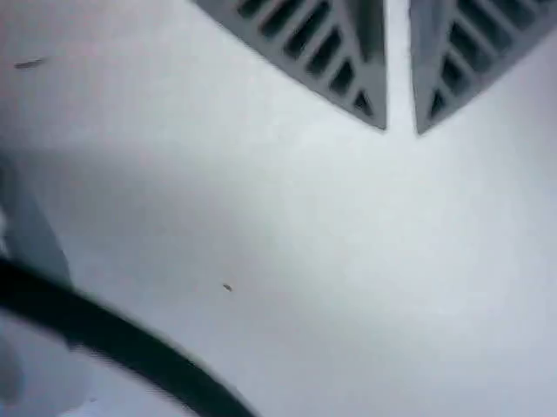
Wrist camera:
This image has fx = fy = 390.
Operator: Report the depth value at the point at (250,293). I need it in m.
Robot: Estimated at 0.183 metres.
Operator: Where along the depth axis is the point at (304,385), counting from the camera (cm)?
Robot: It's about 17.0 centimetres away.
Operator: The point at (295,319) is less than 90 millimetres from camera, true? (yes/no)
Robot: no
